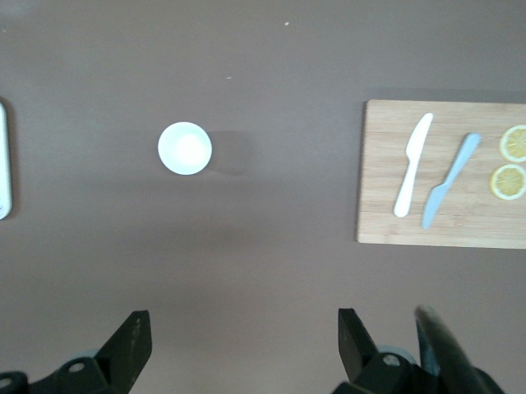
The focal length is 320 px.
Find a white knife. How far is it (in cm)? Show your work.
Pixel: (415, 145)
Opposite edges: (397, 216), (424, 115)
Span in the image = √((424 − 397)² + (216 − 115)²) = 105 px
True span ≈ 17.0 cm
Depth = focal length × true span / span in the image = 320 × 17.0 / 105 = 51.8 cm
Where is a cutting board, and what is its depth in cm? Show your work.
Pixel: (472, 217)
Opposite edges: (441, 244), (445, 102)
Span in the image = √((445 − 441)² + (244 − 102)²) = 142 px
True span ≈ 23.8 cm
Depth = focal length × true span / span in the image = 320 × 23.8 / 142 = 53.6 cm
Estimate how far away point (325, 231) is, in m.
0.554
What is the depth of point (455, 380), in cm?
9.1
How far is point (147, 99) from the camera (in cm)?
53.5
